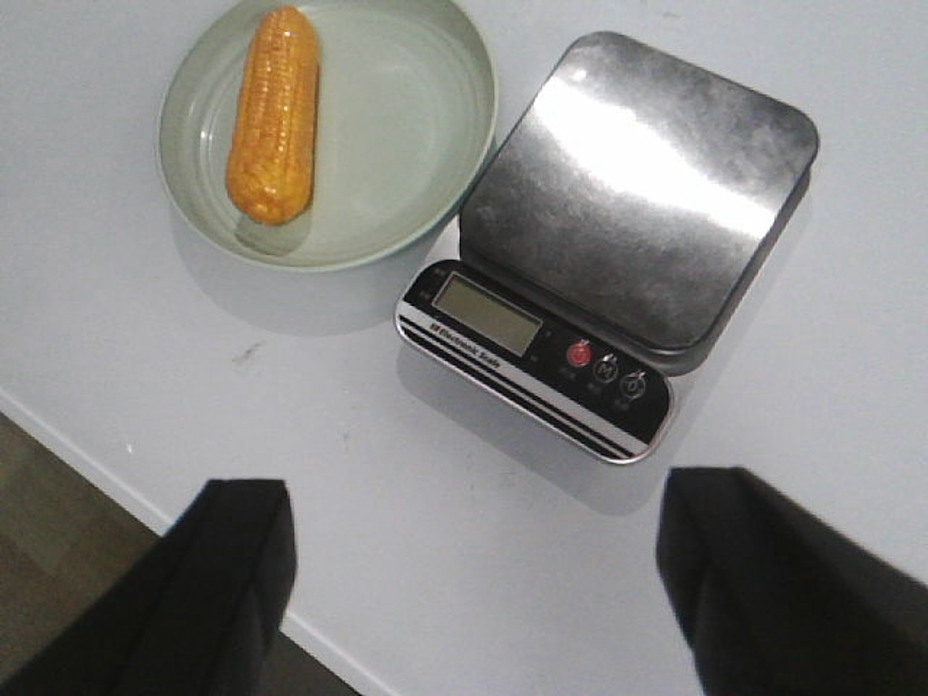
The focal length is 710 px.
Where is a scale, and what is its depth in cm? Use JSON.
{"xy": [587, 274], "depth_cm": 34.3}
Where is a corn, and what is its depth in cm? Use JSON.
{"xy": [268, 166], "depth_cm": 37.9}
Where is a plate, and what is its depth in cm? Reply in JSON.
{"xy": [408, 76], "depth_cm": 43.1}
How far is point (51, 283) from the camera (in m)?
0.429
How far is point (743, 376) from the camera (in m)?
0.353
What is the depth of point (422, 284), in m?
0.368
